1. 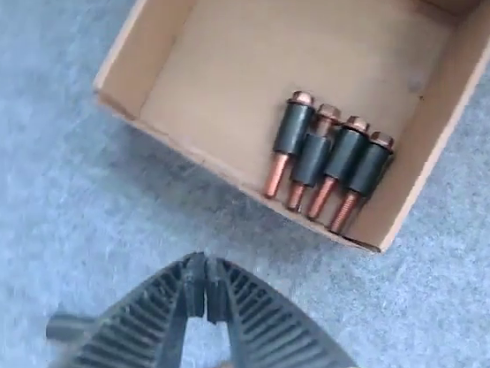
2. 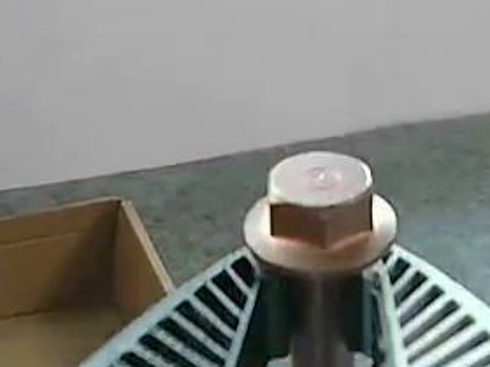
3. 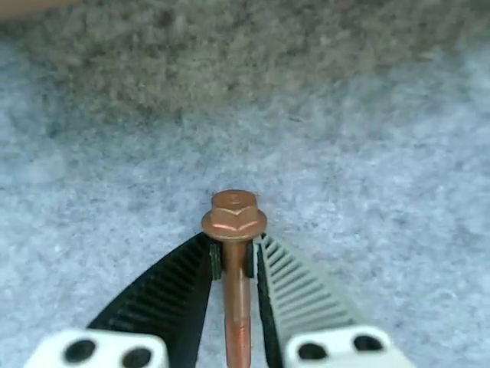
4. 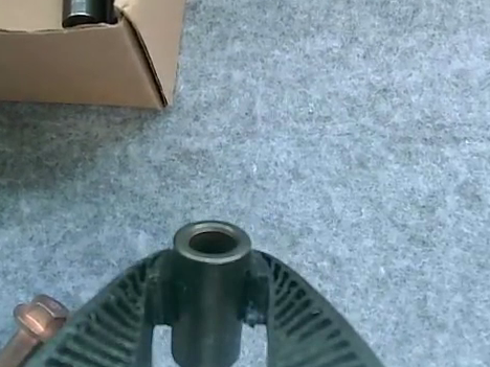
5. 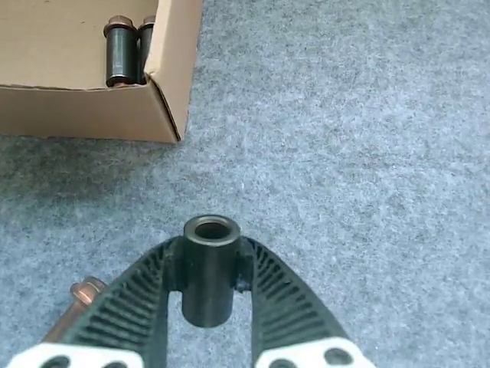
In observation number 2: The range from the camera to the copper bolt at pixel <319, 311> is 117 millimeters.
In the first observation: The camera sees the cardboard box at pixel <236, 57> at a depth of 296 millimeters.
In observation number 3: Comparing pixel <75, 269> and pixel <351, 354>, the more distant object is pixel <75, 269>.
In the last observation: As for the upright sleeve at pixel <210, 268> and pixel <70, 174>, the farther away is pixel <70, 174>.
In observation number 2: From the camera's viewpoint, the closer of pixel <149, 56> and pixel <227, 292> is pixel <227, 292>.
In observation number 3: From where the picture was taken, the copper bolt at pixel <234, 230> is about 106 millimeters away.
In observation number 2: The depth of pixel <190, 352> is 101 millimeters.
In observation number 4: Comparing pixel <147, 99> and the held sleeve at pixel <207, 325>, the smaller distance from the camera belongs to the held sleeve at pixel <207, 325>.
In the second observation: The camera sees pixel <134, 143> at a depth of 529 millimeters.
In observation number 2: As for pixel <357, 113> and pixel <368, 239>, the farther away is pixel <357, 113>.
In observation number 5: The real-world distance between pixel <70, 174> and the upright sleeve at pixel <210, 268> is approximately 128 millimeters.
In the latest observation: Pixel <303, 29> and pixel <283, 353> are 205 millimeters apart.
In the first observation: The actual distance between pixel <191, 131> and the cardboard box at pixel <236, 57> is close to 64 millimeters.
